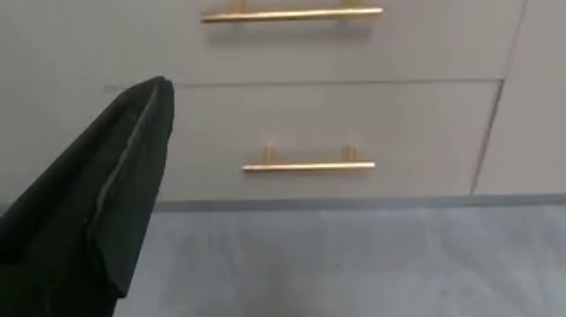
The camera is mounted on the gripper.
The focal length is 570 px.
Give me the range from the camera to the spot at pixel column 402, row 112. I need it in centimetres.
58.6 centimetres
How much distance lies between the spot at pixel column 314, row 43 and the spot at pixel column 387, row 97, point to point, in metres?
0.103 metres
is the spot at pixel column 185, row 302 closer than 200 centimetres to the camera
yep
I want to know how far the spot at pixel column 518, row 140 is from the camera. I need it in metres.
0.618 metres
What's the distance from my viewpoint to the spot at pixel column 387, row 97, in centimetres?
56.6 centimetres
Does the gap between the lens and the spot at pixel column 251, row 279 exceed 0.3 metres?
yep
